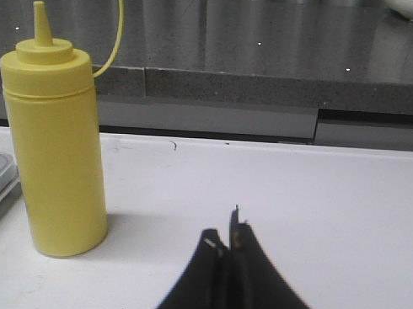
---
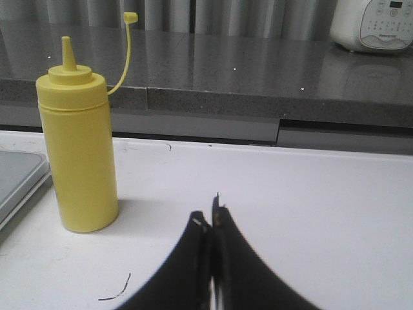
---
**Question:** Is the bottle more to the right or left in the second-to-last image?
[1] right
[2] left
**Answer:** [2] left

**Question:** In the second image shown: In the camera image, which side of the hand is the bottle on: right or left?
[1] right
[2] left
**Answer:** [2] left

